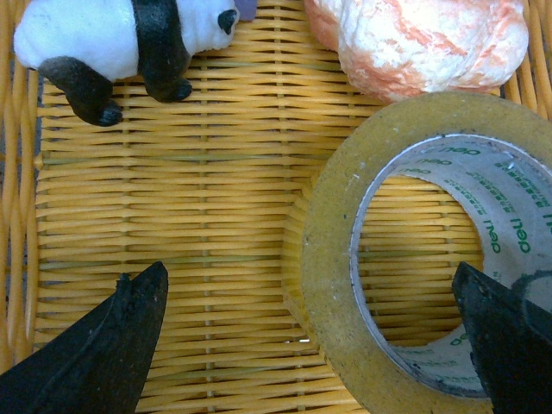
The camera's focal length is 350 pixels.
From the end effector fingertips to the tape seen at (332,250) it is 10 millimeters.
